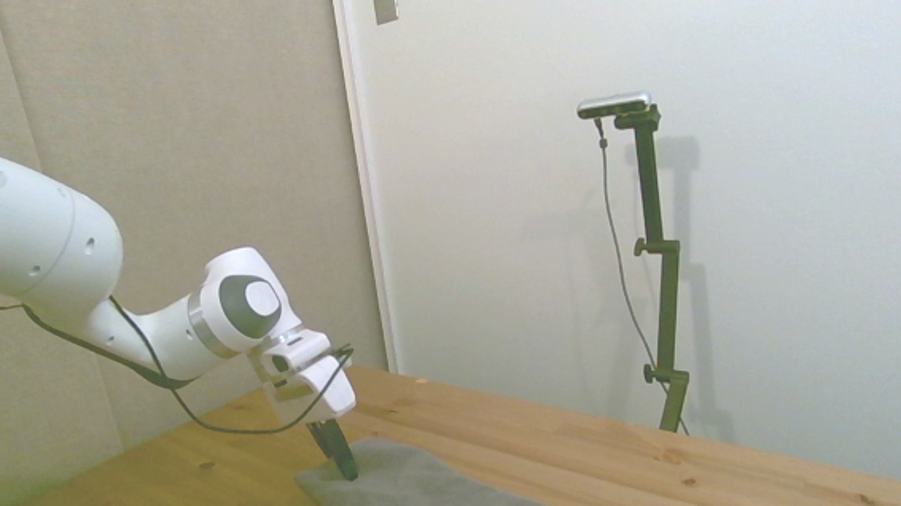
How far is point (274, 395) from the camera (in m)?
0.912
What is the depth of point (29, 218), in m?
0.504
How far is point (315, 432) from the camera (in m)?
0.870
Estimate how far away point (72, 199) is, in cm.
54.1
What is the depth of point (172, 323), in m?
0.740
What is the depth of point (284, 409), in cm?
90.1
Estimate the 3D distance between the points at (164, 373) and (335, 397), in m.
0.205
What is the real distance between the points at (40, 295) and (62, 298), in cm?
1.9
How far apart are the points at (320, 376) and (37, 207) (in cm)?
37.2
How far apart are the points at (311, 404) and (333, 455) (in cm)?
8.9
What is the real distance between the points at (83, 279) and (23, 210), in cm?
7.7
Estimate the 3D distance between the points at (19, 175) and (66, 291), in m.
0.103
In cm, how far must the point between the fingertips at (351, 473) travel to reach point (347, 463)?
2.1
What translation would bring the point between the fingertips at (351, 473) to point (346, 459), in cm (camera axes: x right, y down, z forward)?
-0.5, -2.3, -1.4
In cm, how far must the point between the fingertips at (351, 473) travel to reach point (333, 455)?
3.7
